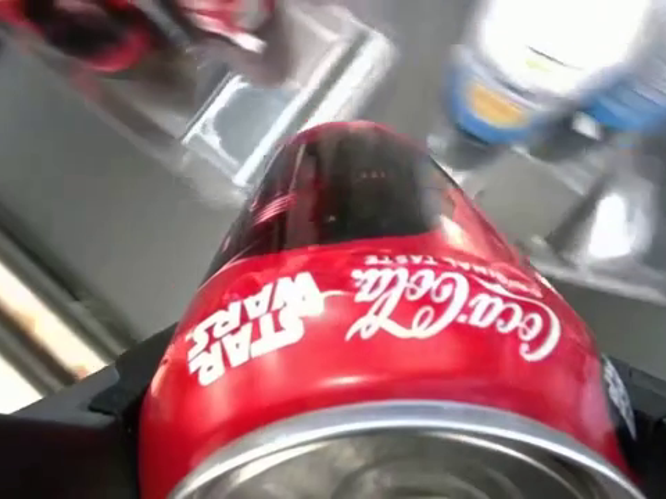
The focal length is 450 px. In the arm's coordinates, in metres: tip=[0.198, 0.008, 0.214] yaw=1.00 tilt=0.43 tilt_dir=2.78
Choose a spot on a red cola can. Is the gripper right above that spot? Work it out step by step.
Red cola can: at (378, 319)
Where the gripper would land: (354, 332)
Gap right in the picture ≈ 0.004 m
Gap up in the picture ≈ 0.007 m
Picture right, in the arm's axes = (cos(yaw), sin(yaw)) = (cos(1.00), sin(1.00)) = (0.540, 0.841)
Picture up, in the arm's axes = (-sin(yaw), cos(yaw)) = (-0.841, 0.540)
Move = gap right × picture right + gap up × picture up = 0.004 × (0.540, 0.841) + 0.007 × (-0.841, 0.540) = (-0.004, 0.007) m
New position = tip + move = (0.198, 0.008) + (-0.004, 0.007) = (0.194, 0.015) m
Length of the move = √((-0.004)² + 0.007²) = 0.008 m
Lined up (within 0.02 m)? 0.008 < 0.02, so yes
